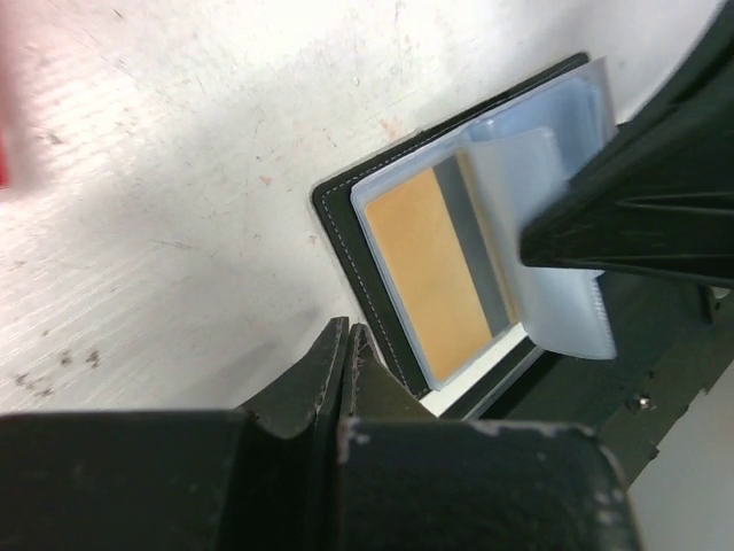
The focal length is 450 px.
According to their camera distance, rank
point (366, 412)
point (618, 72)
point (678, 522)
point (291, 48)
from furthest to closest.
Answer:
1. point (678, 522)
2. point (618, 72)
3. point (291, 48)
4. point (366, 412)

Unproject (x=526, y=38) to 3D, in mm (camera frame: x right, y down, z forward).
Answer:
(73, -109, 201)

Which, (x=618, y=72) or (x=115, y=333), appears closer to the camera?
(x=115, y=333)

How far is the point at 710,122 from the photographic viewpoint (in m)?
0.12

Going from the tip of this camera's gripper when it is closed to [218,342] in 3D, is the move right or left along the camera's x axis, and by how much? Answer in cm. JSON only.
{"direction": "left", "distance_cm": 4.6}

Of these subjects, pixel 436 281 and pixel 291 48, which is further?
pixel 436 281

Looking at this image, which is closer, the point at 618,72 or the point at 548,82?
the point at 548,82

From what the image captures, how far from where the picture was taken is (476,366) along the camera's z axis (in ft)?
0.72

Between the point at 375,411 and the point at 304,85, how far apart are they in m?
0.12

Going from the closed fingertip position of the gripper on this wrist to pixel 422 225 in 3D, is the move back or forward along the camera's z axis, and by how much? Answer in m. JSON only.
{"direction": "forward", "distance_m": 0.032}

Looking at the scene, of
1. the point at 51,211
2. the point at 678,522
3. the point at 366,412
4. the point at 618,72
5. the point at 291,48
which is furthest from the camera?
the point at 678,522

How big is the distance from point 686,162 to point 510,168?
5.3 cm

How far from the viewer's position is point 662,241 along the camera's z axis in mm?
141

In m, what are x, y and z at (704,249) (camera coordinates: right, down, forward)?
(0.106, -0.010, 0.138)

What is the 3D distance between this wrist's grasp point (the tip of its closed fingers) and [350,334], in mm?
20

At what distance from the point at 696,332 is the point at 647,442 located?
3.37 inches

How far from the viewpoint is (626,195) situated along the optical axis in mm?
135

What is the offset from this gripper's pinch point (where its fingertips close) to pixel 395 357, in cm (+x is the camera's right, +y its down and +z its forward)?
(1.8, 1.5, 3.8)

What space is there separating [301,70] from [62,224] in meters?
0.09

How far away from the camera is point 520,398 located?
0.24m

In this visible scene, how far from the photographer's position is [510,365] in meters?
0.24

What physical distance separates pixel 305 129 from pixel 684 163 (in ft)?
0.39

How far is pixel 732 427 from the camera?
0.37 metres

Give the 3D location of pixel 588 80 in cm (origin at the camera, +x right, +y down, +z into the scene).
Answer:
(10.3, -9.2, 20.6)

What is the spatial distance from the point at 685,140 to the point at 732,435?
1.243 ft

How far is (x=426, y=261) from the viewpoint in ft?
0.60

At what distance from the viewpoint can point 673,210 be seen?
13.3cm
